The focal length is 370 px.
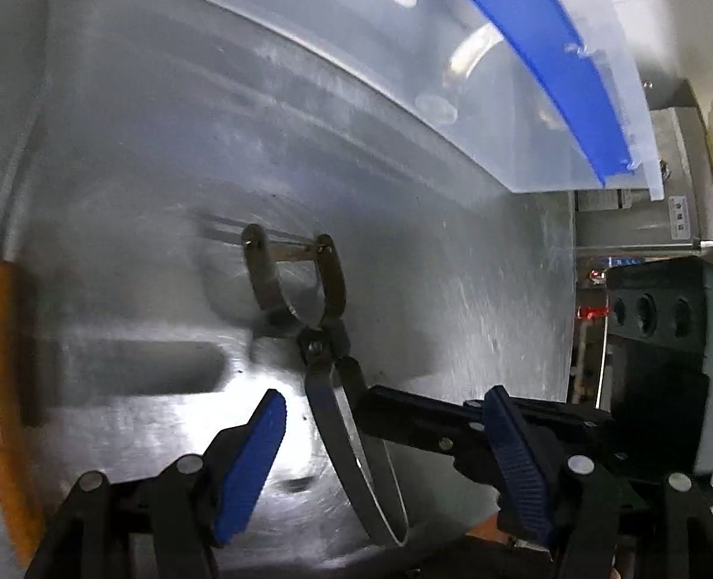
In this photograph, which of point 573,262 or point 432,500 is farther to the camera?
point 573,262

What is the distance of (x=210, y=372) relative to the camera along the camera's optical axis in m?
0.15

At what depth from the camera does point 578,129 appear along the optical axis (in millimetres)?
153

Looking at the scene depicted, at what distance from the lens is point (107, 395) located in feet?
0.38

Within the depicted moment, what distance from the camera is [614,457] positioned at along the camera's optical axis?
9.1 centimetres

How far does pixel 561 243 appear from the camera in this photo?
0.39 meters

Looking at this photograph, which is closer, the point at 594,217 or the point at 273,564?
the point at 273,564

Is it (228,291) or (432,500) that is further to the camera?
(432,500)

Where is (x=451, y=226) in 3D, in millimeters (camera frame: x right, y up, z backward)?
(66, 45, -249)

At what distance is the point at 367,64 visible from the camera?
0.17 m

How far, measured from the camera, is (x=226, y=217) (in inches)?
5.98

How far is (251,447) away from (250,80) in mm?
162

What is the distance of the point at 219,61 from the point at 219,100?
0.02 metres

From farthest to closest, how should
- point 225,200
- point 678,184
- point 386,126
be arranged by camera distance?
point 678,184 → point 386,126 → point 225,200

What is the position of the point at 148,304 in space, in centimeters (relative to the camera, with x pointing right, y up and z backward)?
(-8.4, -0.5, -13.0)

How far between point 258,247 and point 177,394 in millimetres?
71

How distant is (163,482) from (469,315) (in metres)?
0.24

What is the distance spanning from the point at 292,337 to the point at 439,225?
13.1 centimetres

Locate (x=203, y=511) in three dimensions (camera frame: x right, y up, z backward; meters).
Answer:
(-0.036, -0.049, -0.066)

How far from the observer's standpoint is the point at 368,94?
0.652ft

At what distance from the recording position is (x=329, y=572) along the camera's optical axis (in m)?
0.18

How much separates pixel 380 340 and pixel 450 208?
0.11 m

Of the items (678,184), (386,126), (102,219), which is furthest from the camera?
(678,184)
